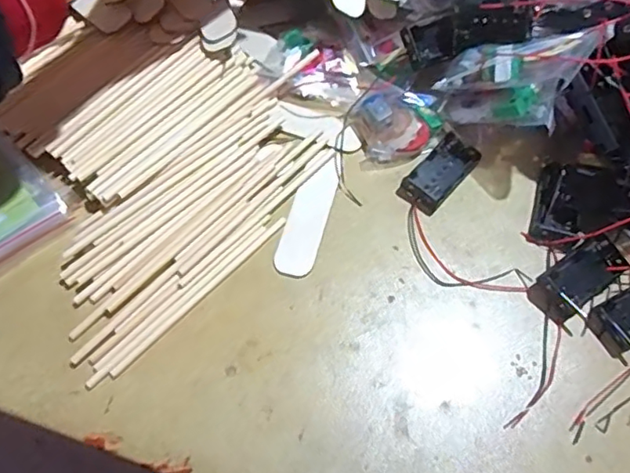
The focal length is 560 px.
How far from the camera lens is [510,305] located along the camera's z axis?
14.74 inches

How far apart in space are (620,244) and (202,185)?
29.7 centimetres

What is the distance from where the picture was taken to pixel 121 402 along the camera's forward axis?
1.119 feet

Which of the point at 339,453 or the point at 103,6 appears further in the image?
the point at 103,6

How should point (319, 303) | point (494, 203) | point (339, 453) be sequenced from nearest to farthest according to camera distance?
1. point (339, 453)
2. point (319, 303)
3. point (494, 203)

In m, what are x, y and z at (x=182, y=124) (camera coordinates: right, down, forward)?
(-0.097, -0.082, 0.422)

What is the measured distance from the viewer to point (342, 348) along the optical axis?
36.0cm

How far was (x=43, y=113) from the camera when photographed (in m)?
0.42

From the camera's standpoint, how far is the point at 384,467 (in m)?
0.33

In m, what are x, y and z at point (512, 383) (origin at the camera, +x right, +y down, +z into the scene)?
(0.124, 0.093, 0.348)

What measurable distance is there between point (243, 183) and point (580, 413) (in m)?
0.27

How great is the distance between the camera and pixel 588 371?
0.35 m

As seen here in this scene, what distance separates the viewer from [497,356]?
356mm

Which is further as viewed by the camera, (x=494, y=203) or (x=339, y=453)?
(x=494, y=203)

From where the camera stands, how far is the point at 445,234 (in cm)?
40.1

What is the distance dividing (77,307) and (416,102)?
0.931 ft

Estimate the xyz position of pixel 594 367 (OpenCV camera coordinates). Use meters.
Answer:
(0.181, 0.085, 0.356)

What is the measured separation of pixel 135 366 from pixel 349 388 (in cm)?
13.3

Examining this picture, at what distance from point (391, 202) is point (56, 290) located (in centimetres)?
23.6

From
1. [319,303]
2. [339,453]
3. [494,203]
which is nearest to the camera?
[339,453]

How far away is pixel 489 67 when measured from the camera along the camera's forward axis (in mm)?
400

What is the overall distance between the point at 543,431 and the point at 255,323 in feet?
0.63

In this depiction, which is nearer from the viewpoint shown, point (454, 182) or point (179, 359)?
point (179, 359)
